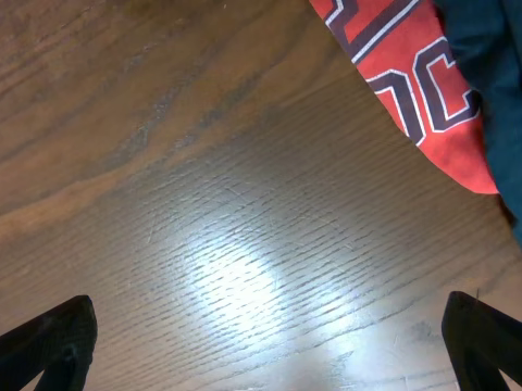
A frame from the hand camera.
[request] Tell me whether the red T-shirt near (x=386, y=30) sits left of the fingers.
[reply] nope
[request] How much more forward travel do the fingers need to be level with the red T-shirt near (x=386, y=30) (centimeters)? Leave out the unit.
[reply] 13
